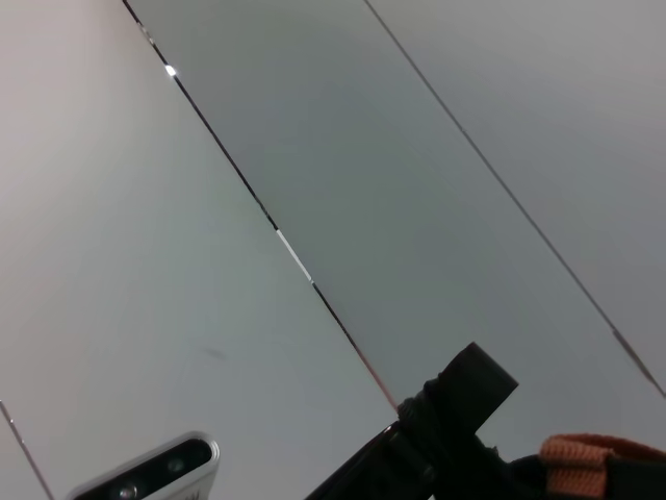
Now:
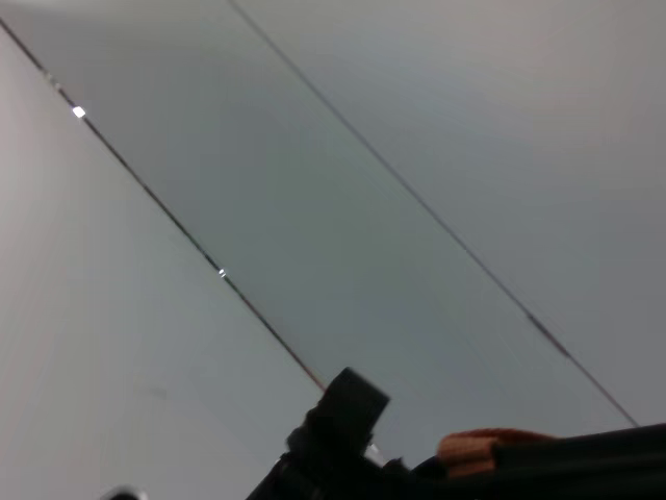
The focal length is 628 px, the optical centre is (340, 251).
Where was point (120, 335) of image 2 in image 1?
[183, 294]
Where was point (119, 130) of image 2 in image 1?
[207, 91]
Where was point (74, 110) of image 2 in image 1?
[166, 68]
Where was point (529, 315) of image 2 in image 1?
[615, 330]
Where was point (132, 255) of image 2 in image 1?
[204, 217]
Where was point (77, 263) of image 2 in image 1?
[151, 217]
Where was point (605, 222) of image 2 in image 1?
out of view
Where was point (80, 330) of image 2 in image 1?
[146, 283]
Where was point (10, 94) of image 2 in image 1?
[106, 43]
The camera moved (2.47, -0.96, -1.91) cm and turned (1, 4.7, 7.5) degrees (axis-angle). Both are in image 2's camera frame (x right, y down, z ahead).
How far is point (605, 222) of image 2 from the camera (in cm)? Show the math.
Match in image 1: out of view, so can't triangulate
Estimated depth ≈ 49.6 cm
